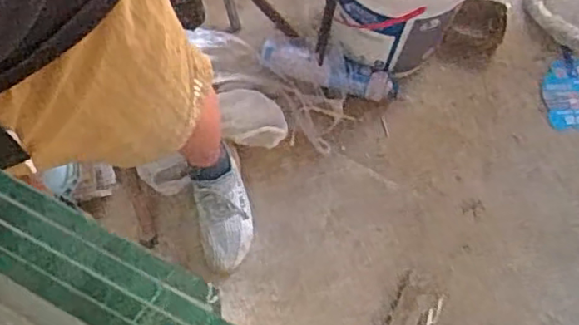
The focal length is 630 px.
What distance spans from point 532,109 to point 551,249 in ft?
1.064

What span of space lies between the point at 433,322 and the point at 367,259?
180 millimetres

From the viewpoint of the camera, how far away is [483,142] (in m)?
1.449

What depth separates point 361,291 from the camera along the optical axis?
52.24 inches

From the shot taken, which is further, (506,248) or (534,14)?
(534,14)

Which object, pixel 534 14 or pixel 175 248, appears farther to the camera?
pixel 534 14

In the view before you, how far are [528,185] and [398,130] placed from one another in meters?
0.314

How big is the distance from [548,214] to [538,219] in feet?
0.093

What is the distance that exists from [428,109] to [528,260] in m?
0.393

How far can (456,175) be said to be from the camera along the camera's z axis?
4.655ft

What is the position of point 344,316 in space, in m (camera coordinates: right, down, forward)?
(0.114, 0.316, 1.313)

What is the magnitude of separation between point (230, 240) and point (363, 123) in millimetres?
394

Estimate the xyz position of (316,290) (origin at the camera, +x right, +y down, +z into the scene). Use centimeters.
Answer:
(5.7, 26.8, 133.6)

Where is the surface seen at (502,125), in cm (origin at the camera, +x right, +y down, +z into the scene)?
(49.3, -8.6, 146.0)

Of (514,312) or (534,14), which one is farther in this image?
(534,14)

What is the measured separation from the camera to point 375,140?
141.1 centimetres

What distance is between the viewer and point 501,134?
145.8 centimetres

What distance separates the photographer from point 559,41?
4.845ft

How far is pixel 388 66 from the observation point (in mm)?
1382

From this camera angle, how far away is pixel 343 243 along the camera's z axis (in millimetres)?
1361

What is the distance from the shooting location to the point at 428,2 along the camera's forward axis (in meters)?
1.154
